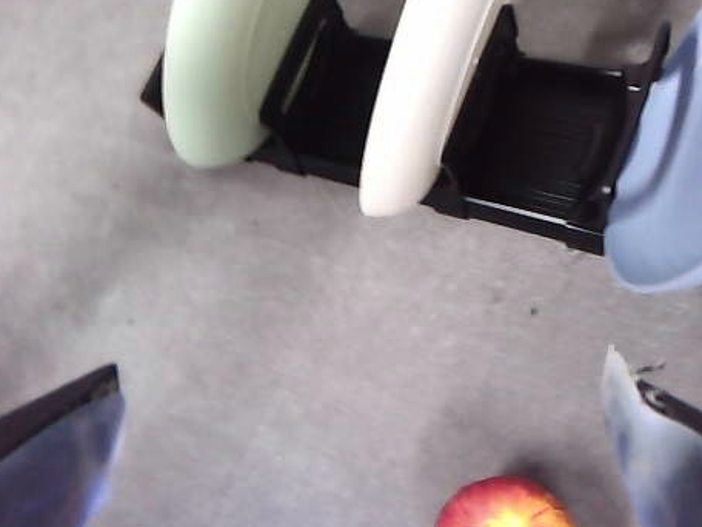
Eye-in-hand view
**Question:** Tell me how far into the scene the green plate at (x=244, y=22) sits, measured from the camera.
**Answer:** 40.5 cm

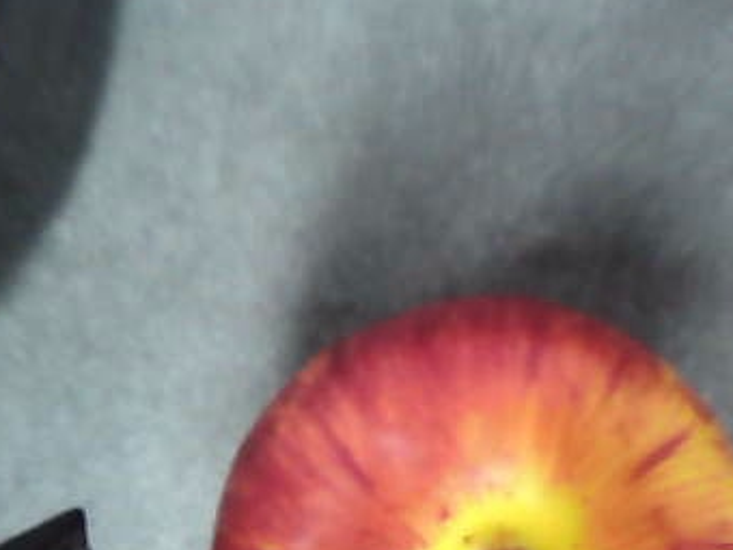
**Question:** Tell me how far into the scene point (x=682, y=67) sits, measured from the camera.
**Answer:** 16.5 cm

